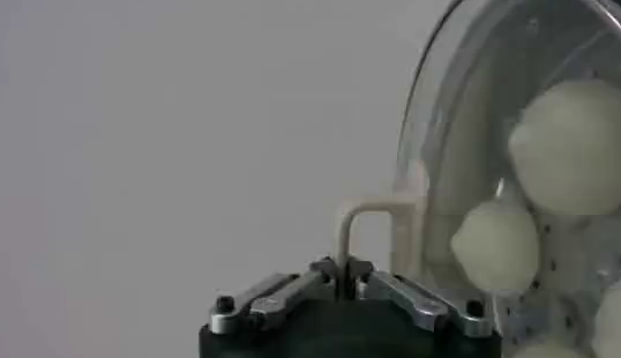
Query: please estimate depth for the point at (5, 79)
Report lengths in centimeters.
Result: Depth: 44.8 cm.
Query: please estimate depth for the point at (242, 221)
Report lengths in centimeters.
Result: Depth: 47.2 cm.
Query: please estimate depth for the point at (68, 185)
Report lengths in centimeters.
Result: Depth: 47.1 cm.
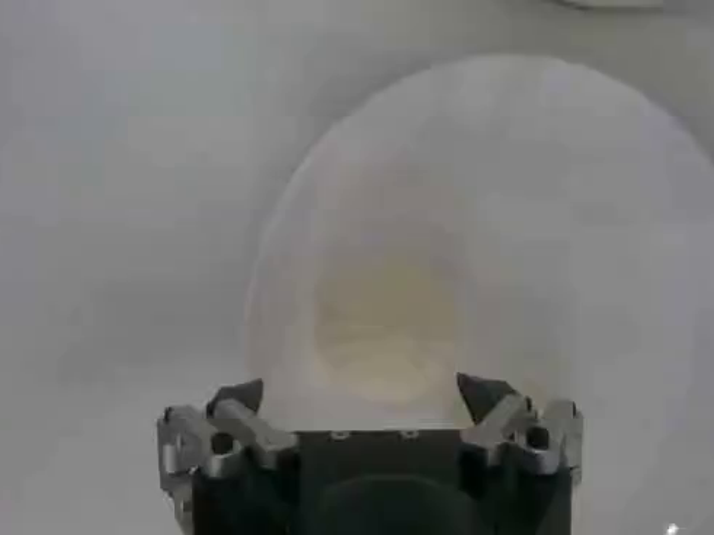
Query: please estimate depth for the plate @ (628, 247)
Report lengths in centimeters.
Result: Depth: 29.5 cm.
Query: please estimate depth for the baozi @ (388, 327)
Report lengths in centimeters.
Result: Depth: 27.1 cm.
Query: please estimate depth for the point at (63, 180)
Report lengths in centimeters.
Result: Depth: 24.7 cm.
